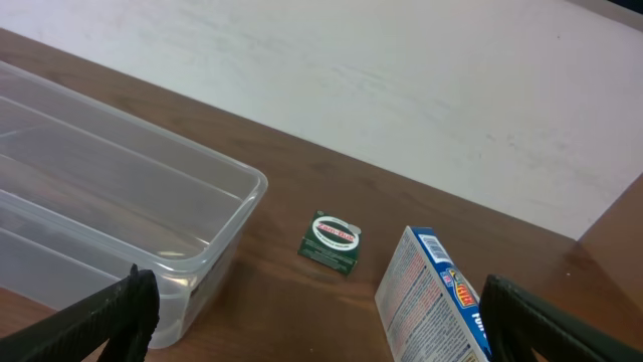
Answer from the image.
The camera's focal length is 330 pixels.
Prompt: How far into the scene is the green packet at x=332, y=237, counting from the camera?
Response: 36.0 cm

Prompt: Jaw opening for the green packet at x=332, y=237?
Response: 6.0 cm

